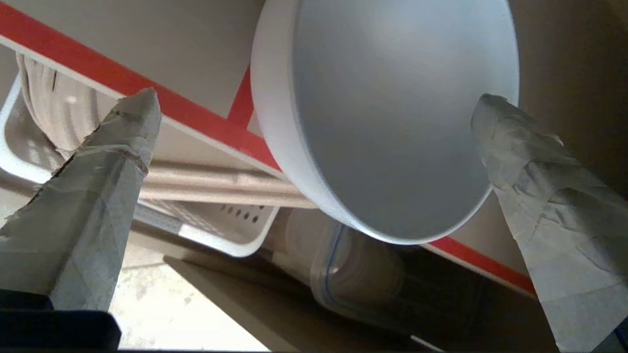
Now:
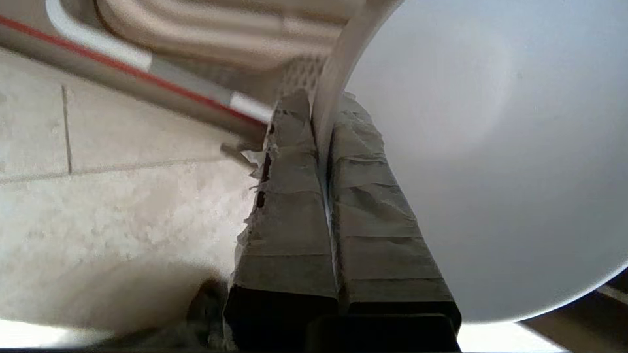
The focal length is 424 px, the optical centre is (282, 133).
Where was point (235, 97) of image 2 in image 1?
[184, 227]
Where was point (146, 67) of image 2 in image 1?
hidden
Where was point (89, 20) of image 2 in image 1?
[35, 154]
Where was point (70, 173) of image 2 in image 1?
out of view
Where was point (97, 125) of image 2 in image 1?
hidden
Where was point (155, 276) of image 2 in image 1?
out of view
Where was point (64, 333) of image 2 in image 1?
out of view
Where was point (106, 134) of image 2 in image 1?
hidden
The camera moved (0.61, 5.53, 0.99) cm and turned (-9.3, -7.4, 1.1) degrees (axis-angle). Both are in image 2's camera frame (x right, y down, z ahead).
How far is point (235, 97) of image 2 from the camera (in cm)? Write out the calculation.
Match in image 1: (184, 227)
Lens distortion: small
Without the rotation = (184, 227) rotated by (9.3, 7.4, -1.1) degrees = (243, 157)
Shift in y = 157 - 97 = 60 px
Pixels from centre = 157 - 133 = 24 px
Depth = (focal length · move down - pixels from centre · move ahead) / shift = (424 · 5.53 - 24 · 0.99) / 60 = (2344.72 - 23.76) / 60 = 2320.96 / 60 = 38.7 cm
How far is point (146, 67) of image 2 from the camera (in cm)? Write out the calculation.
Match in image 1: hidden, so can't triangulate
Depth ≈ 35.5 cm
